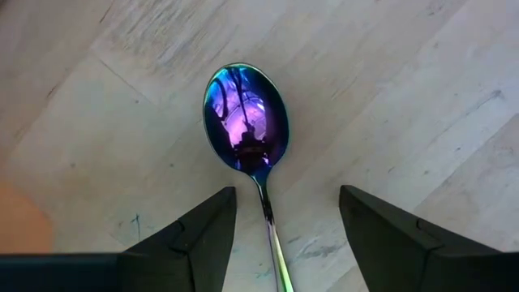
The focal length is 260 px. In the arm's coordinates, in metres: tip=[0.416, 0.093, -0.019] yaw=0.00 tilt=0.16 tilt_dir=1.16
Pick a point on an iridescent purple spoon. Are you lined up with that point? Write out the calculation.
Iridescent purple spoon: at (245, 114)
Where the gripper would land: (285, 194)
Gap right in the picture ~ -0.016 m
Gap up in the picture ~ 0.035 m
Picture right, in the arm's axes = (cos(yaw), sin(yaw)) = (cos(0.00), sin(0.00)) = (1.000, 0.000)
Picture up, in the arm's axes = (-sin(yaw), cos(yaw)) = (0.000, 1.000)
Move = gap right * picture right + gap up * picture up = -0.016 * (1.000, 0.000) + 0.035 * (0.000, 1.000) = (-0.016, 0.035) m
New position = tip + move = (0.416, 0.093) + (-0.016, 0.035) = (0.400, 0.128) m
Distance to move = sqrt((-0.016)**2 + 0.035**2) = 0.038 m
Lined up (within 0.02 m)? 0.038 >= 0.02, so no
